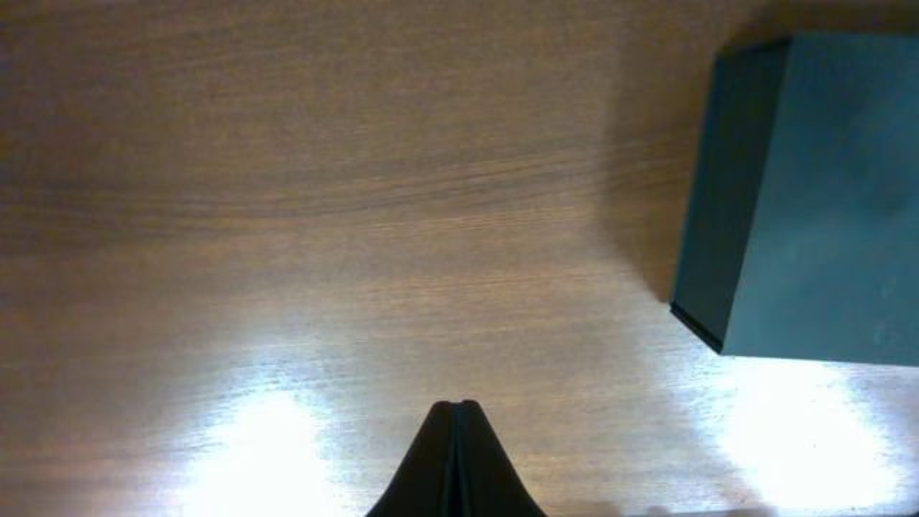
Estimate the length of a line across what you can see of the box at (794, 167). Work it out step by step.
Physical size ≈ 18.1 cm
Edges: (794, 36), (794, 356)
Size in the image = 356 - 36 = 320 px
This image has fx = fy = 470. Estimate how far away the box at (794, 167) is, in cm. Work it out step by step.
Depth = focal length · physical size / size in the image = 470 · 18.1 / 320 = 26.6 cm
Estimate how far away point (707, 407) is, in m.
0.39
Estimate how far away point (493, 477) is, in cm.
6.3
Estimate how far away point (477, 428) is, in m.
0.08
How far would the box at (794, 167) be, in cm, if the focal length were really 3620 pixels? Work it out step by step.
Depth = focal length · physical size / size in the image = 3620 · 18.1 / 320 = 204.8 cm
